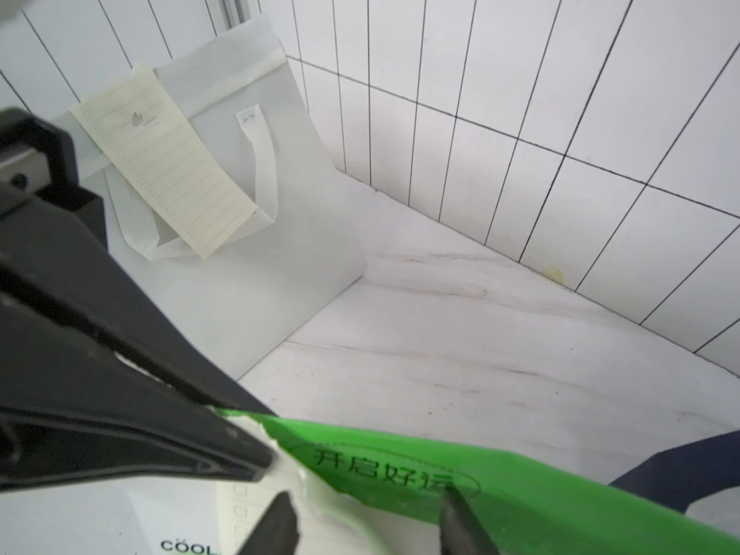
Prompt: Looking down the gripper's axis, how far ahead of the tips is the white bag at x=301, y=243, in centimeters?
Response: 31.3 centimeters.

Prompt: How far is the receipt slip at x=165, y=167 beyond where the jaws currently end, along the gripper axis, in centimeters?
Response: 24.4 centimeters.

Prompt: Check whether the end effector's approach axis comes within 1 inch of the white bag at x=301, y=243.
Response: Nope.

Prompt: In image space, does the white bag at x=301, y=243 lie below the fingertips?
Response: Nope.

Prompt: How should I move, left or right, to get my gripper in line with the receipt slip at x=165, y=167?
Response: Left.

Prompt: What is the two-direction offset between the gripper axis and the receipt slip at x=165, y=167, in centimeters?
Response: Left: 16.7 centimeters, up: 5.9 centimeters.

